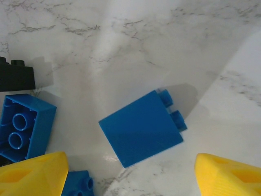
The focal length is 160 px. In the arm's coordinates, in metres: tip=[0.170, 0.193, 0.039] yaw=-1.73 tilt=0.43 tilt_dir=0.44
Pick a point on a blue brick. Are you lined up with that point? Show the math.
Blue brick: pixel (141, 128)
Where the gripper would land: (132, 159)
Gap right in the picture ≈ 0.005 m
Gap up in the picture ≈ 0.019 m
Picture right, in the arm's axes = (cos(yaw), sin(yaw)) = (cos(-1.73), sin(-1.73)) = (-0.159, -0.987)
Picture up, in the arm's axes = (-sin(yaw), cos(yaw)) = (0.987, -0.159)
Move = gap right * picture right + gap up * picture up = 0.005 * (-0.159, -0.987) + 0.019 * (0.987, -0.159) = (0.018, -0.008) m
Target = tip + move = (0.170, 0.193) + (0.018, -0.008) = (0.188, 0.185) m
Distance to move = sqrt(0.018^2 + (-0.008)^2) = 0.01970 m
Lined up (within 0.02 m)? 0.01970 < 0.02, so yes
